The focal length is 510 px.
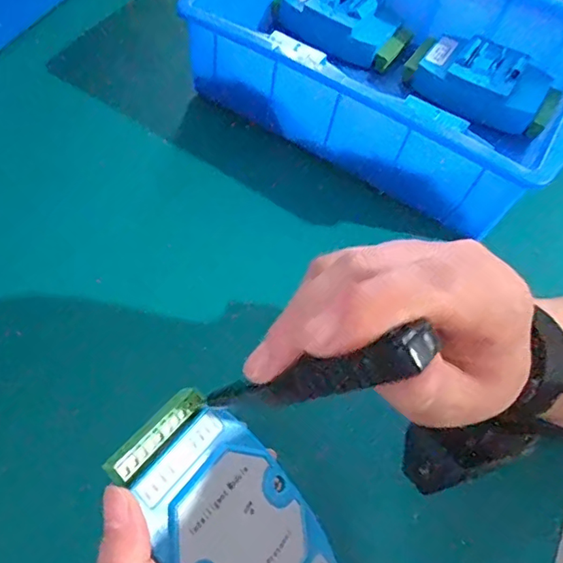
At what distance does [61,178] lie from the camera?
0.435 m

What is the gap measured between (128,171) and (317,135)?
0.564ft

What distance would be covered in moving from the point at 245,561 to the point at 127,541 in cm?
5.9

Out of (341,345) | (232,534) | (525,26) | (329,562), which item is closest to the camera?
(341,345)

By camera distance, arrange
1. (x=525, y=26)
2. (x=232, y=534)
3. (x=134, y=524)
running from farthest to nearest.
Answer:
(x=525, y=26)
(x=232, y=534)
(x=134, y=524)

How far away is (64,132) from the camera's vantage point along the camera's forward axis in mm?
428

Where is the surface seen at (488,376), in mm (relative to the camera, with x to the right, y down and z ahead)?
(74, 34, 194)

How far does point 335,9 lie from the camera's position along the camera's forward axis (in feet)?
1.510

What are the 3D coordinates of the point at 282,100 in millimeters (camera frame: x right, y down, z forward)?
(0, -138, 390)

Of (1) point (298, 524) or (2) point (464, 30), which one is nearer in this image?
(1) point (298, 524)

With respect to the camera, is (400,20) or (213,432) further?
(400,20)

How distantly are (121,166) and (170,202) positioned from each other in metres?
0.054

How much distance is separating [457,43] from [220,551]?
44.4 centimetres

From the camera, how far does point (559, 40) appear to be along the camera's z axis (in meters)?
0.442

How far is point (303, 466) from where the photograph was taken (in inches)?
10.20

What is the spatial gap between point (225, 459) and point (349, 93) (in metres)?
0.249

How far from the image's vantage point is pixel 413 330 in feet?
0.490

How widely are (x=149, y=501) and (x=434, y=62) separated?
413 mm

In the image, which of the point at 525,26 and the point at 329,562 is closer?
the point at 329,562

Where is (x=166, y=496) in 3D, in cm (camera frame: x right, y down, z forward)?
(-4.8, 8.9, 21.2)

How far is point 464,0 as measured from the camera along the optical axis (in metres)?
0.449

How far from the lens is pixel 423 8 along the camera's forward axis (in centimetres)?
46.4

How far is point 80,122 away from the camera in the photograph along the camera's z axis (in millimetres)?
429
